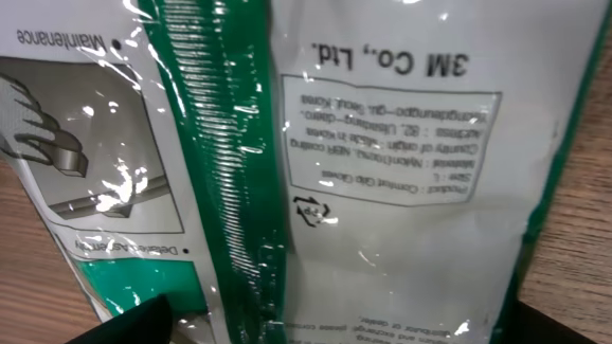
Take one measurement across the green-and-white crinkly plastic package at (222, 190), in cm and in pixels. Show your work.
Actual size: about 12.2 cm
Endpoints: (27, 190), (552, 190)
Size in the image = 552 - 27 = 525 px
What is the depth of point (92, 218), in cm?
8.3
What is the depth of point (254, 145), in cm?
7.1
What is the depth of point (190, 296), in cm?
9.2
